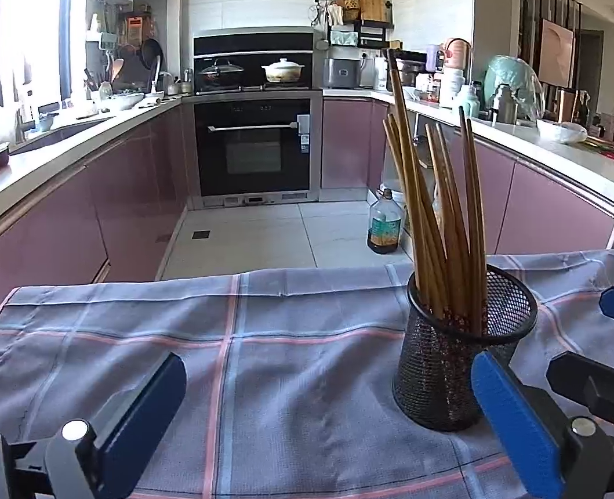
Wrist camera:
Say the depth of the bottle near column 384, row 228. Answer in a sentence. Not visible? Then just say "NOT_FOUND".
Looking through the camera, the bottle near column 384, row 228 is about 1.8 meters away.
I want to know how far the point at column 443, row 22 is from the point at column 230, row 378. Answer in a sentence.
The actual distance between the point at column 443, row 22 and the point at column 230, row 378 is close to 2.2 meters.
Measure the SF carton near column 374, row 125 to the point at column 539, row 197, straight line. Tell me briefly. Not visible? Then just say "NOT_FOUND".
NOT_FOUND
Point to an oven. Not visible? Then just say "NOT_FOUND".
column 255, row 144
